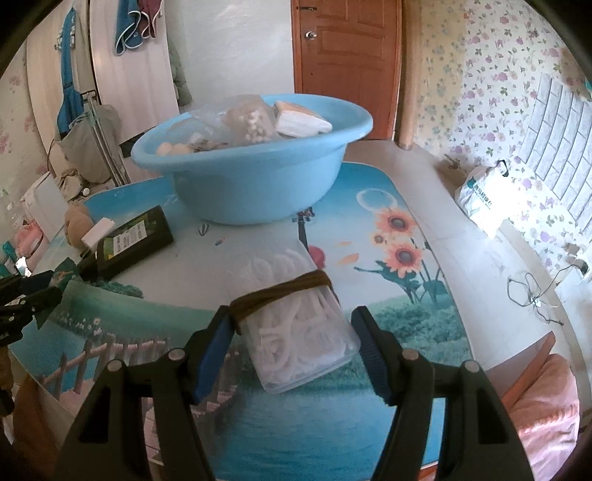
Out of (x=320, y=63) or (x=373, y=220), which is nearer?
(x=373, y=220)

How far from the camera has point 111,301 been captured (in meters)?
0.160

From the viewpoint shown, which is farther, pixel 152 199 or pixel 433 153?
pixel 433 153

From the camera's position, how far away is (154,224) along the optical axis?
194 millimetres

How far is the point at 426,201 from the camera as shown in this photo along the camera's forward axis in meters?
1.138

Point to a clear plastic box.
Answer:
(296, 333)

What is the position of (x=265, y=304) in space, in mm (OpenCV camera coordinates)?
(-14, 28, 112)

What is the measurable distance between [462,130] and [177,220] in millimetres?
1668

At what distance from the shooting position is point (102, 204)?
11.61 inches

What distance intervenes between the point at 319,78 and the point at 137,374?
1.736m

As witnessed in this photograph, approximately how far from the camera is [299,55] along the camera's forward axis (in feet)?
3.605

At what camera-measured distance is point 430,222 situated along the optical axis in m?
1.022

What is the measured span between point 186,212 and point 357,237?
0.627ft

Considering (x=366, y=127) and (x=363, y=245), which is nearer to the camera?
(x=366, y=127)

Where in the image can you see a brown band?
(281, 292)

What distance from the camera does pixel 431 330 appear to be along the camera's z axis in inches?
5.36

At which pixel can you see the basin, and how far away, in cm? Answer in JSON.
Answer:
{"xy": [252, 178], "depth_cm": 15.8}

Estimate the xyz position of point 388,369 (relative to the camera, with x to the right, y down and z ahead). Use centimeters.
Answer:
(3.4, 4.2, 6.7)

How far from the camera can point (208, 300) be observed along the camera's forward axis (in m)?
0.164

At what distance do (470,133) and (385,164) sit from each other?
67.5 cm
